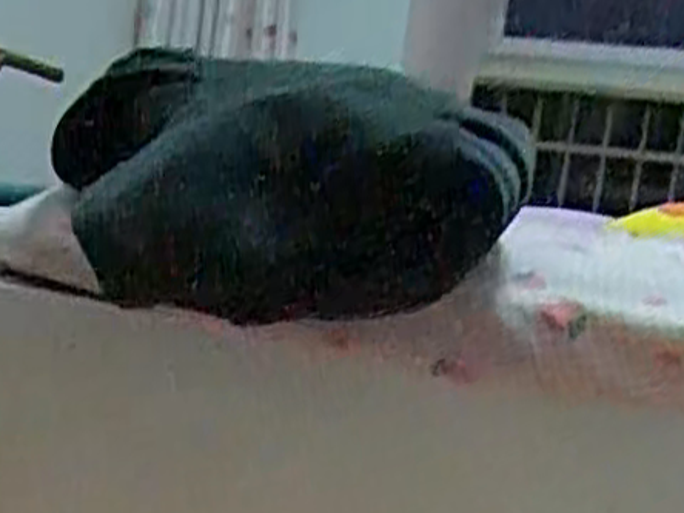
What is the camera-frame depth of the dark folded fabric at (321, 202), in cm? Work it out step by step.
Edge pixels: (49, 150), (531, 193)
Physical span parallel to the image plane ≈ 25.4 cm
Span in the image = sqrt((531 - 49)^2 + (193 - 150)^2) = 484 px
Focal length ≈ 1130 px
Depth = focal length * physical span / span in the image = 1130 * 25.4 / 484 = 59.3 cm
